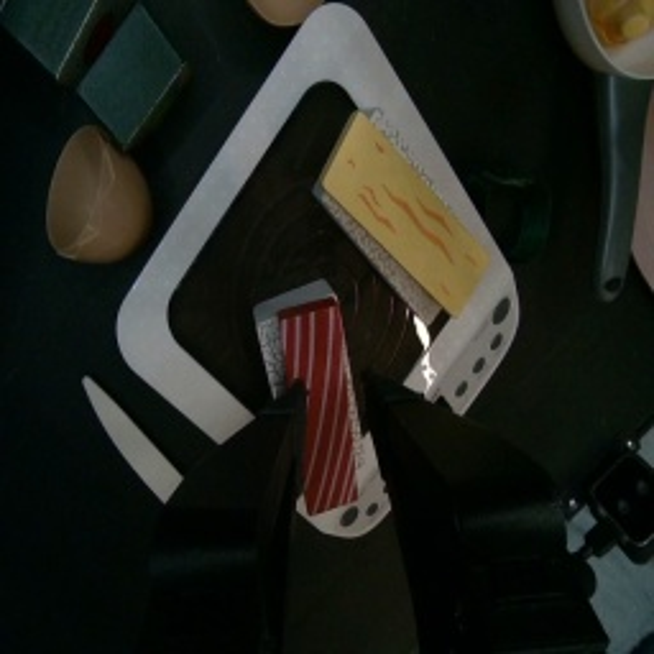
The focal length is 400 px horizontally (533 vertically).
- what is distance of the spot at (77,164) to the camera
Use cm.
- 16.5cm
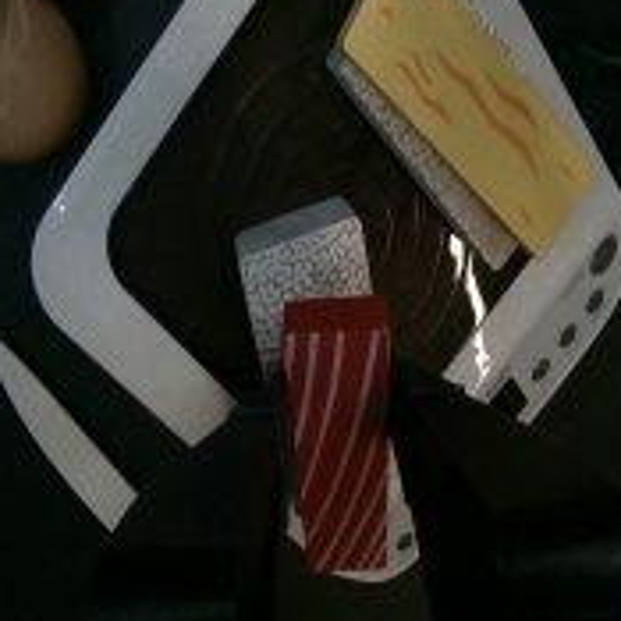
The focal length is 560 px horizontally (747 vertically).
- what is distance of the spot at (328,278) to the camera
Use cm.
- 16.5cm
